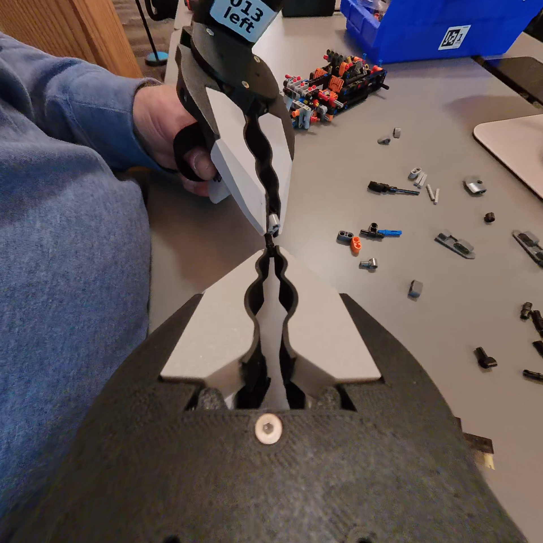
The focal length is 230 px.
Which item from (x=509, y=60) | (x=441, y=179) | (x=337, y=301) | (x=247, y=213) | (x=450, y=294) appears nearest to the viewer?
(x=337, y=301)

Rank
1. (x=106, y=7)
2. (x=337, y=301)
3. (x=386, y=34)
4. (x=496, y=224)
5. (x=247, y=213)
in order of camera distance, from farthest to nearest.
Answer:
(x=106, y=7) → (x=386, y=34) → (x=496, y=224) → (x=247, y=213) → (x=337, y=301)

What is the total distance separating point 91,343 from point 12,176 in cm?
9.7

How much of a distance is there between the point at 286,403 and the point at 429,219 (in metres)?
0.240

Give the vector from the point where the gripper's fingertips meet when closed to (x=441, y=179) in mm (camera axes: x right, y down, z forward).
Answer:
(208, -98, 128)

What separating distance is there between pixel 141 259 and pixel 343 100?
14.72 inches

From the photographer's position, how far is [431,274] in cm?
21.9

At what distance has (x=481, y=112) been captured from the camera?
35.0cm

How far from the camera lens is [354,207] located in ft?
0.858

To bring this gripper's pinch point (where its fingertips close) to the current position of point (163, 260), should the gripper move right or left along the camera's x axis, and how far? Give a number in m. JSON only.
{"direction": "left", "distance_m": 0.109}

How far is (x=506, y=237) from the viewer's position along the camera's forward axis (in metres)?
0.238

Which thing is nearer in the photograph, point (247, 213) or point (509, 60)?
point (247, 213)

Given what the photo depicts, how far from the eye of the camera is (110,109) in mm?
214

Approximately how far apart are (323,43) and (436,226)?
1.623 feet

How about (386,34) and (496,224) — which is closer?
(496,224)

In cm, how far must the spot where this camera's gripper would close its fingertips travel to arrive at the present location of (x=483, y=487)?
12.9

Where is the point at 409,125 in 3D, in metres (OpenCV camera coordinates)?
(0.203, -0.216, 0.336)

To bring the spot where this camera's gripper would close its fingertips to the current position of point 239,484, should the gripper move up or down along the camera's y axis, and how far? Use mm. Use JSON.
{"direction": "down", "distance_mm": 54}

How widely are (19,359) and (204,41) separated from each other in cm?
21.6

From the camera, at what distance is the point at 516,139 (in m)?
0.310

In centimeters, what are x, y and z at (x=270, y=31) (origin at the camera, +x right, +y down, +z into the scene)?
(-0.2, -54.8, 51.9)

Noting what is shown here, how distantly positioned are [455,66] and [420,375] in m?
0.622

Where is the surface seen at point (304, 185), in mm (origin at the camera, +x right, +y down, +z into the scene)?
(40, -105, 279)

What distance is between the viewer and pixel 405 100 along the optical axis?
1.212ft

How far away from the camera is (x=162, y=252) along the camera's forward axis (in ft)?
0.769

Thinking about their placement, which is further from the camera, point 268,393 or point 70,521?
point 268,393

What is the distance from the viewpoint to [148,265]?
0.668ft
